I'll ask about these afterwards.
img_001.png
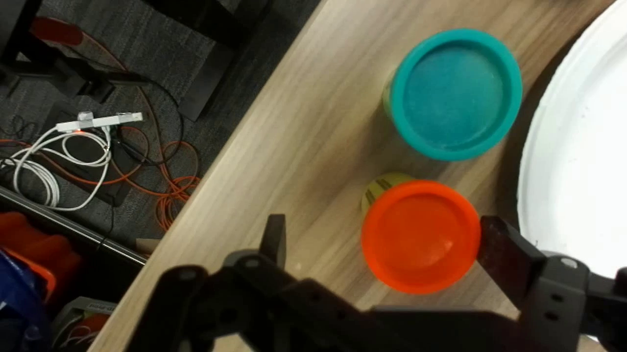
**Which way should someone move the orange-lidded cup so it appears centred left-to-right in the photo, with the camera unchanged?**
left

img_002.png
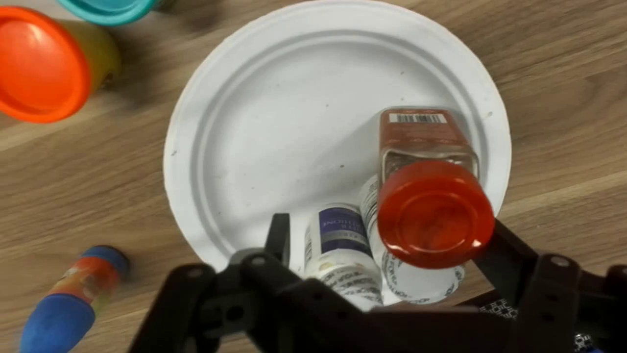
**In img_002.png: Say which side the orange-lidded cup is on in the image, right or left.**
left

